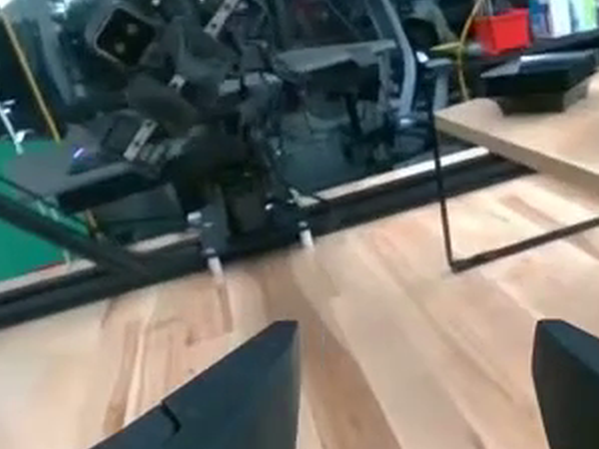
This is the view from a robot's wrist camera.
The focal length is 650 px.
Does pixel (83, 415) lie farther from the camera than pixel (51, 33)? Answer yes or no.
no
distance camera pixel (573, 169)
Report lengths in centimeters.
31.4 cm
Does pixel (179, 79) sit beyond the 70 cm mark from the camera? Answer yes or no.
no
